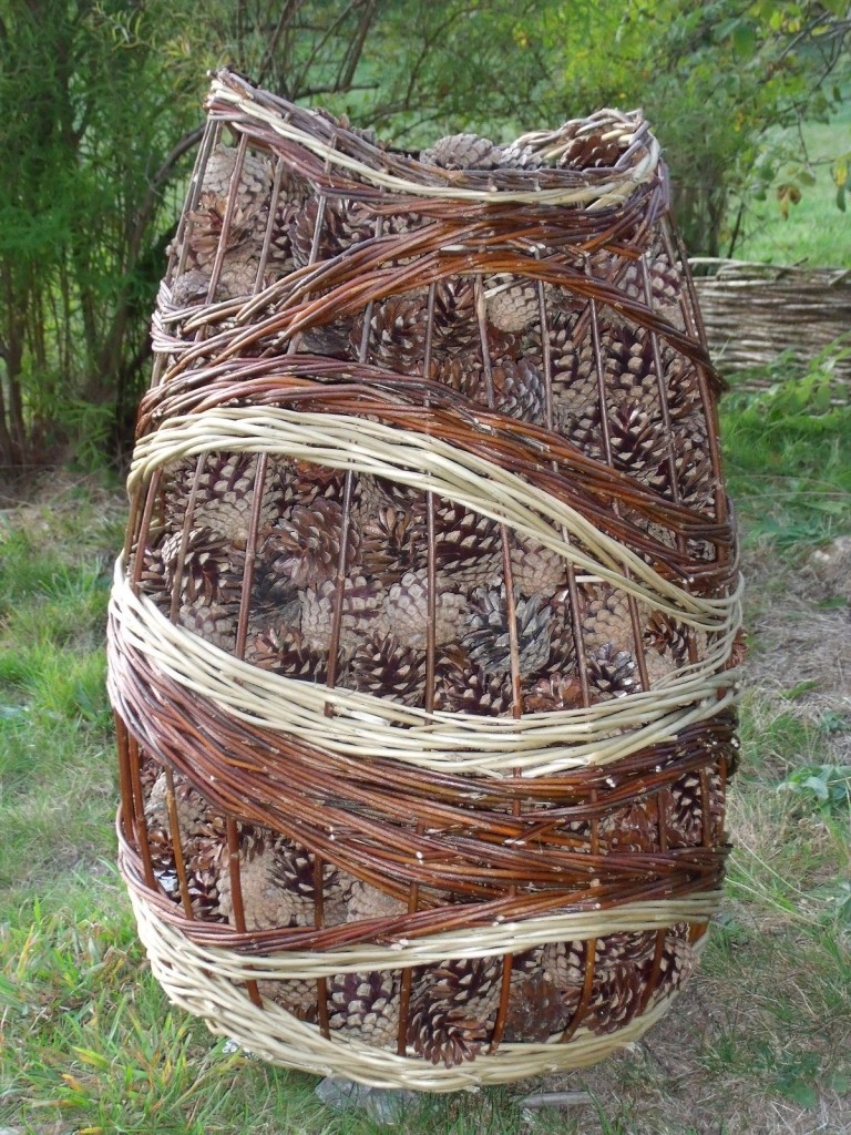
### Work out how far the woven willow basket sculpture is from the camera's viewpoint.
The woven willow basket sculpture is at a depth of 1140 mm.

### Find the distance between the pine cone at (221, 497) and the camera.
The pine cone at (221, 497) sits 1163 mm from the camera.

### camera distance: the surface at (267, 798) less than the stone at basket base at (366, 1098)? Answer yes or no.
yes

